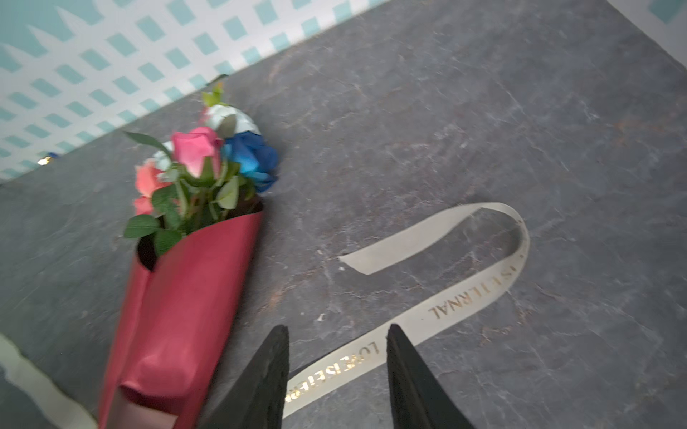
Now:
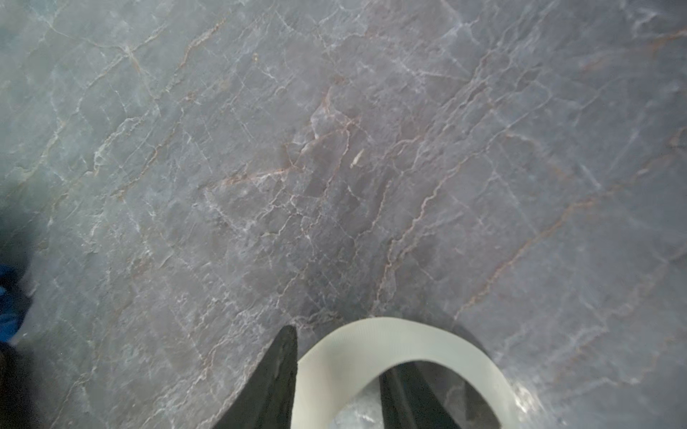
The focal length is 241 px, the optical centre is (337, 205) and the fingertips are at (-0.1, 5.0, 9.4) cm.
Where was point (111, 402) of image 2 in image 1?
[315, 225]
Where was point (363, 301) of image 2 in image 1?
[457, 198]
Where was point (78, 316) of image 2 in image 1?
[304, 188]
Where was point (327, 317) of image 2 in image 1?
[439, 202]
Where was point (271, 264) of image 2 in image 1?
[414, 179]
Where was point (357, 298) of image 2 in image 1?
[454, 197]
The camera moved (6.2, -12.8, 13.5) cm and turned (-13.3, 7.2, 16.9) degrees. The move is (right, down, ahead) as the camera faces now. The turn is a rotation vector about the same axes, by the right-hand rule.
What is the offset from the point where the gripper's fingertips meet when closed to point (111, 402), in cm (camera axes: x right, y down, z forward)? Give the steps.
Match in image 1: (315, 225)
Lens distortion: small
With the camera's turn undone = (315, 225) rotated by (13.3, -7.2, -16.9) degrees = (283, 180)
Shift in y = 180 - 402 = -222 px
Pixels from centre = 180 - 205 = -25 px
Depth = (focal length · move down - pixels from centre · move ahead) / shift = (241 · (-12.8) - (-25) · 13.5) / (-222) = (-3084.8 - (-337.5)) / (-222) = -2747.3 / (-222) = 12.4 cm
Right of the camera ≈ -11.6 cm
Down from the camera ≈ 9.6 cm
From the fingertips = (right, down, depth) - fingertips = (-11.6, 9.6, 12.4) - (-0.1, 5.0, 9.4) = (-11.5, 4.6, 3.0) cm
Between the fingers? no
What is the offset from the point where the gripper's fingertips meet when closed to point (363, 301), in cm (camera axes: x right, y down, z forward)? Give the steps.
Match in image 1: (457, 198)
Lens distortion: small
With the camera's turn undone = (457, 198) rotated by (13.3, -7.2, -16.9) degrees = (411, 112)
Shift in y = 112 - 301 = -189 px
Pixels from centre = 112 - 205 = -93 px
Depth = (focal length · move down - pixels from centre · move ahead) / shift = (241 · (-12.8) - (-93) · 13.5) / (-189) = (-3084.8 - (-1255.5)) / (-189) = -1829.3 / (-189) = 9.7 cm
Right of the camera ≈ 1.0 cm
Down from the camera ≈ 3.6 cm
From the fingertips = (right, down, depth) - fingertips = (1.0, 3.6, 9.7) - (-0.1, 5.0, 9.4) = (1.1, -1.4, 0.3) cm
Between the fingers? maybe
